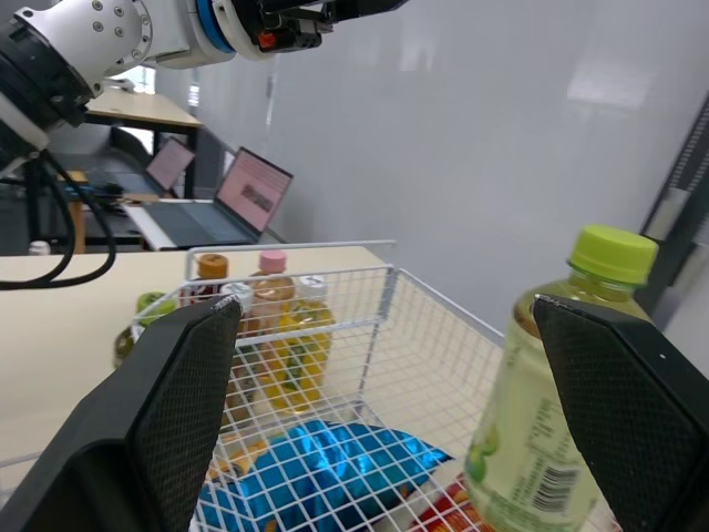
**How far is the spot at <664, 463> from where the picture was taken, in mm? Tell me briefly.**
The z-distance from the camera to the spot at <664, 463> is 62 millimeters.

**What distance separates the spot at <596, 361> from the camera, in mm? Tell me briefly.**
In camera coordinates, the spot at <596, 361> has a depth of 78 millimeters.

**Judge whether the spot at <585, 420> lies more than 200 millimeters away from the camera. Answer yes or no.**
no

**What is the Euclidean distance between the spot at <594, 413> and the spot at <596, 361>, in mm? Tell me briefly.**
The straight-line distance between the spot at <594, 413> and the spot at <596, 361> is 10 millimeters.

